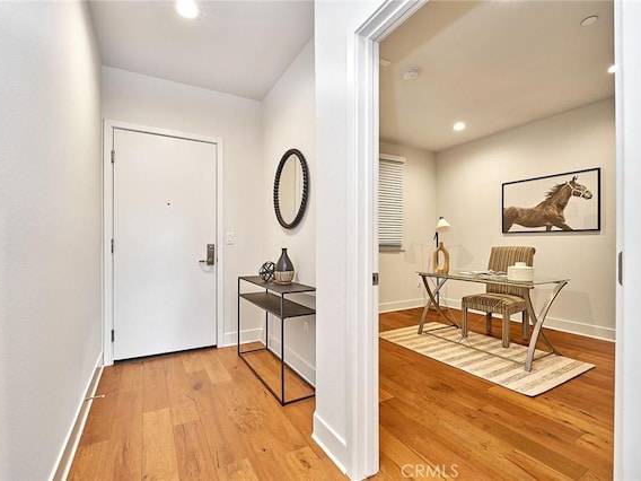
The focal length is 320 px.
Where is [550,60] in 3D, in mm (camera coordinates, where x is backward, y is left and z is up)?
(-2665, -1877, 1476)

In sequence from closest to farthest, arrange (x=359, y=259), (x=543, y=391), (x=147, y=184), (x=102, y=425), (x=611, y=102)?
(x=359, y=259)
(x=102, y=425)
(x=543, y=391)
(x=147, y=184)
(x=611, y=102)

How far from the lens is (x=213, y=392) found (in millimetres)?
2203

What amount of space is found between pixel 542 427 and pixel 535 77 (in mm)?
2852

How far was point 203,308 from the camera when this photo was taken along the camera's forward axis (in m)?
3.04

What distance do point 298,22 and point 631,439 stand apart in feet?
8.42

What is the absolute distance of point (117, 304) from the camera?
106 inches

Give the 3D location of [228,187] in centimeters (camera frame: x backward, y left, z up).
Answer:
(-314, 93, 53)

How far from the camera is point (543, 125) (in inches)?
157

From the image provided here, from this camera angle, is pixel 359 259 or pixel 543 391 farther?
pixel 543 391

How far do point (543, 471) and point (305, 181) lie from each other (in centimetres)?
211

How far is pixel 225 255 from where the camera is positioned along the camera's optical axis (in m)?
3.13

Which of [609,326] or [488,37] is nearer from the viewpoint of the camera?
[488,37]

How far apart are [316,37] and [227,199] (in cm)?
180

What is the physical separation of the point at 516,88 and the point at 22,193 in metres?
3.84

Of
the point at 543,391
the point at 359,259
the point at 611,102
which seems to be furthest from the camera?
the point at 611,102

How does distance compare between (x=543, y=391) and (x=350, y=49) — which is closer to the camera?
(x=350, y=49)

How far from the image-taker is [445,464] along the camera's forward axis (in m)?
1.55

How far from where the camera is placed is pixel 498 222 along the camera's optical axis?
4499 mm

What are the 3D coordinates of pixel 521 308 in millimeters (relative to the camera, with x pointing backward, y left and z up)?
(-3194, -1980, -674)

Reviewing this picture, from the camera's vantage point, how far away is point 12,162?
95 centimetres

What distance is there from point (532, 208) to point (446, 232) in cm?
125

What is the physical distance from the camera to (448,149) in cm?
517
